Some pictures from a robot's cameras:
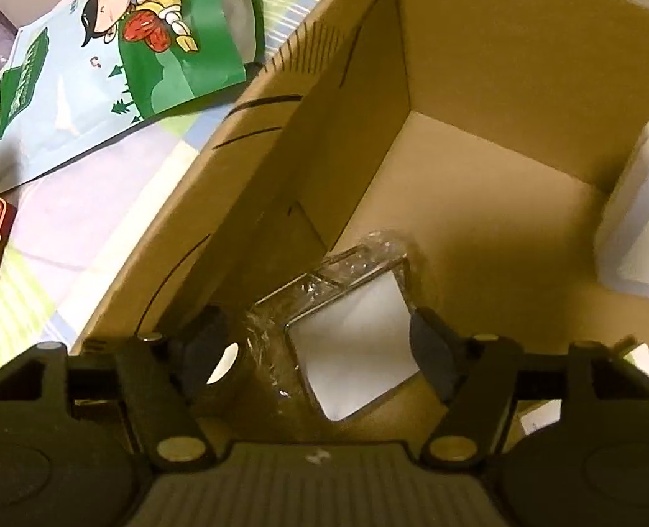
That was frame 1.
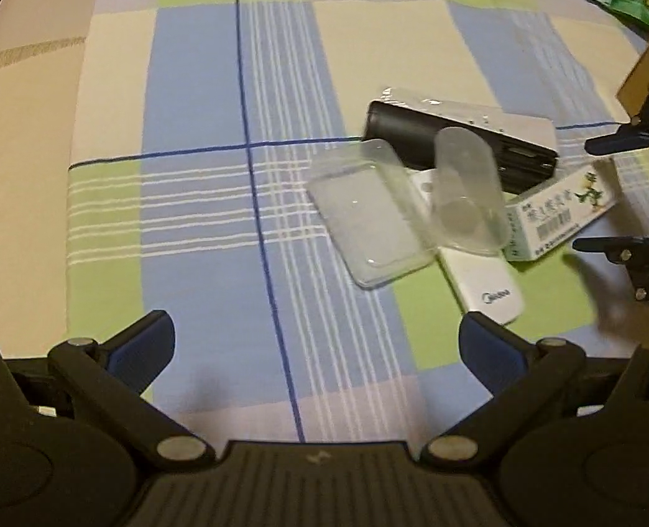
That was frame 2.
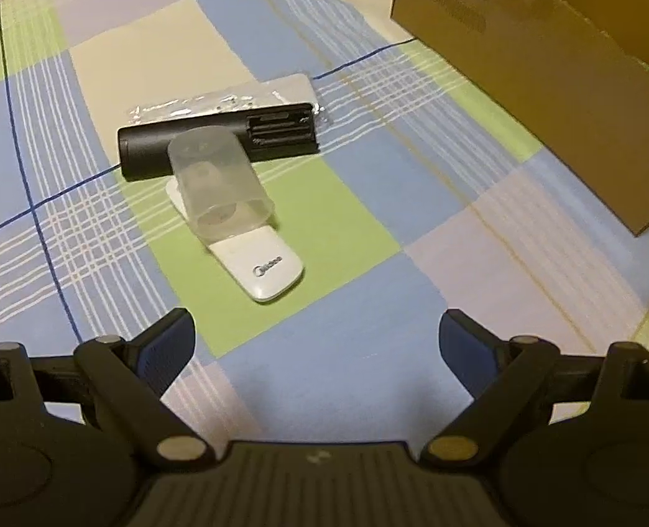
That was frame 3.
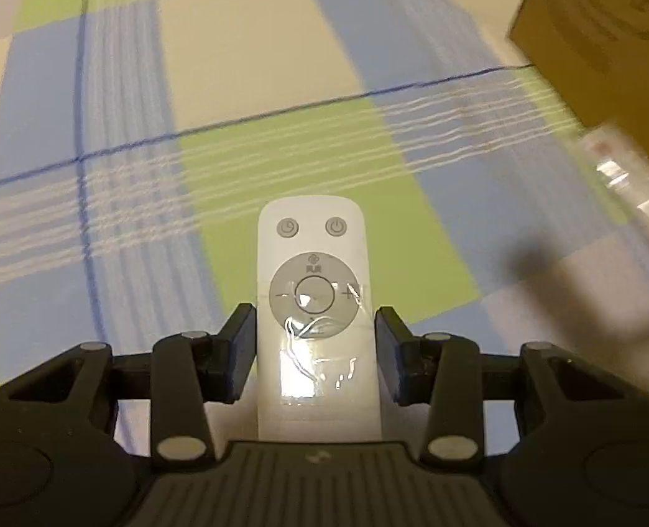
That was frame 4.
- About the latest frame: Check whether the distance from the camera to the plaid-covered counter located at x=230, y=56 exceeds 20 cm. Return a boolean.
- True
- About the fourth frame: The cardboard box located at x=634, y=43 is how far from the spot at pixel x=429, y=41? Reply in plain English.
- Somewhere around 18.2 cm.
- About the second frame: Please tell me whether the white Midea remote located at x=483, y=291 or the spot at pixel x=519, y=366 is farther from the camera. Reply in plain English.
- The white Midea remote located at x=483, y=291 is the farther one.
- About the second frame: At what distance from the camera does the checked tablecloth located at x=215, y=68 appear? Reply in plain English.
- That's 33.8 cm.
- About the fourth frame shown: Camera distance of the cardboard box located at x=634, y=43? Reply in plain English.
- That's 26.2 cm.
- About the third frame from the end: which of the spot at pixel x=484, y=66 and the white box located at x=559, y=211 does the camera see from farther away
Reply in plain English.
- That would be the spot at pixel x=484, y=66.
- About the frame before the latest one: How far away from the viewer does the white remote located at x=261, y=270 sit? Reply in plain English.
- 29.2 cm or so.
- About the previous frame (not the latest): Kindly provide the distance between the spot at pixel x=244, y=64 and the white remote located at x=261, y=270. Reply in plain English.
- Around 20.8 cm, point to point.
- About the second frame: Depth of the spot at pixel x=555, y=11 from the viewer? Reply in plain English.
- Roughly 45.8 cm.
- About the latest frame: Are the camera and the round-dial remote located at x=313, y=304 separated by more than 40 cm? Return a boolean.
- False
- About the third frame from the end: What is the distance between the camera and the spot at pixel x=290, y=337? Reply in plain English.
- I'd say 26.0 cm.
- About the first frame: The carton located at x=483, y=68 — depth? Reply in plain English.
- That's 19.5 cm.
